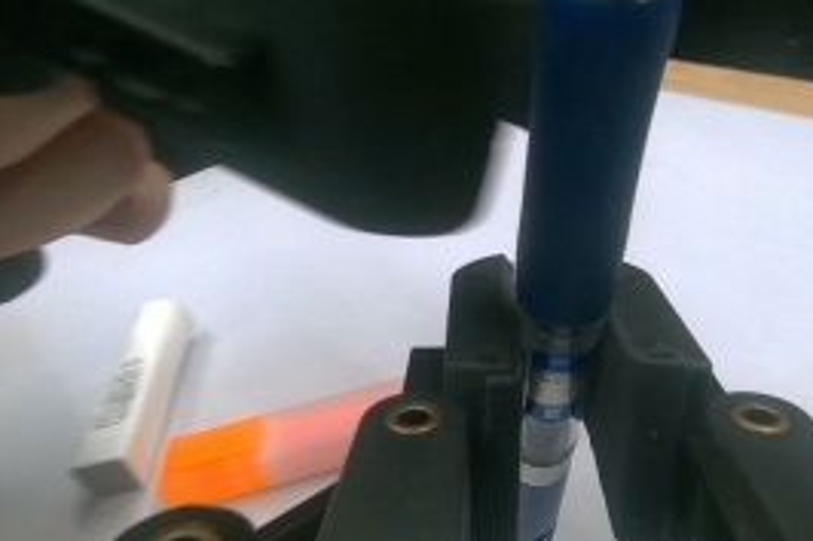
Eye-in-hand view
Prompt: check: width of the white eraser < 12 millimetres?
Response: No.

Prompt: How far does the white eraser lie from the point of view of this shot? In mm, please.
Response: It's roughly 251 millimetres from the lens.

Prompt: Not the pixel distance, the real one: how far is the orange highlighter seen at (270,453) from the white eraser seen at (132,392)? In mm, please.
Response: 68 millimetres

